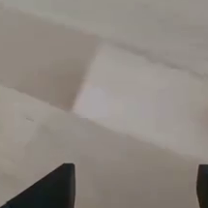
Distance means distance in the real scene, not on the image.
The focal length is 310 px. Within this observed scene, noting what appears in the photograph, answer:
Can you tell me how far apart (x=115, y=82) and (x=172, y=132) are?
43 millimetres

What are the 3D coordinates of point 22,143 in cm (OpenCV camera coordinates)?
(-4.8, 2.3, 18.6)

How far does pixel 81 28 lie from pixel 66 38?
0.011 metres

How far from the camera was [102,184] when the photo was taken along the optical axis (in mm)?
175

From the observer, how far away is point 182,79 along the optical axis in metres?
0.178

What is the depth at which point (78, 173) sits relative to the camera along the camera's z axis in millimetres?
178

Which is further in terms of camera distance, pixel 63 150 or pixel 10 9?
pixel 10 9

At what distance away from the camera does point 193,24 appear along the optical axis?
0.600 feet

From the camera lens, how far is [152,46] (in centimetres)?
18.4

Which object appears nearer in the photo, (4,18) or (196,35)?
(196,35)

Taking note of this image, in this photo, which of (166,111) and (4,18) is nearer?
(166,111)

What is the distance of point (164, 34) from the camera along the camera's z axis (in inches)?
7.26

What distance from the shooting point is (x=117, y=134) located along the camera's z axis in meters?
0.179

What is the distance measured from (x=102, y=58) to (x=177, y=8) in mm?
53

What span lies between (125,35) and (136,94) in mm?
36

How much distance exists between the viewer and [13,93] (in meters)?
0.192

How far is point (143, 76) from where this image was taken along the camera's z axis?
0.597ft

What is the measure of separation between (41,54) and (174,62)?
0.079 m

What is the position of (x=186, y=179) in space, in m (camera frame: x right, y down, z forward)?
(0.045, 0.041, 0.169)

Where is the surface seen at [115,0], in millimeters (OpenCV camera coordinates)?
(7, -62, 193)

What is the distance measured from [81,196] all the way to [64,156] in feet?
0.082
